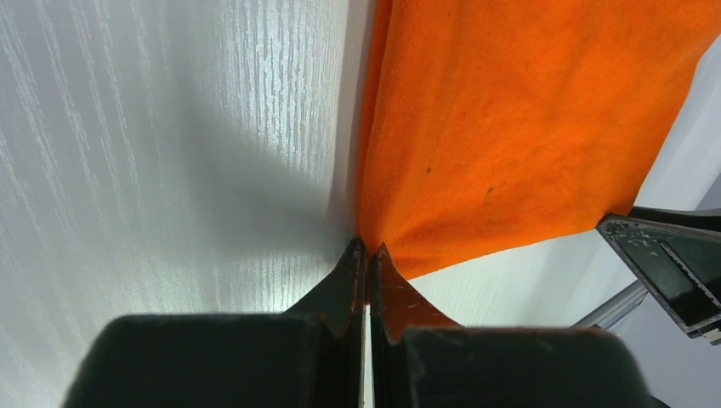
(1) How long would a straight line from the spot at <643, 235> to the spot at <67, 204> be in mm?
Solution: around 294 millimetres
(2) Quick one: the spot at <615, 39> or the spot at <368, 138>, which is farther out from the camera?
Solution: the spot at <615, 39>
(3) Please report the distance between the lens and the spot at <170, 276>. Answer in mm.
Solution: around 110 millimetres
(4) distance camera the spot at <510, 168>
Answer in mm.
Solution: around 171 millimetres
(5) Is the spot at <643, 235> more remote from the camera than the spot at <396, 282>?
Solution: yep
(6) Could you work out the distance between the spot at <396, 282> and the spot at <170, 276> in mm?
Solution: around 68 millimetres
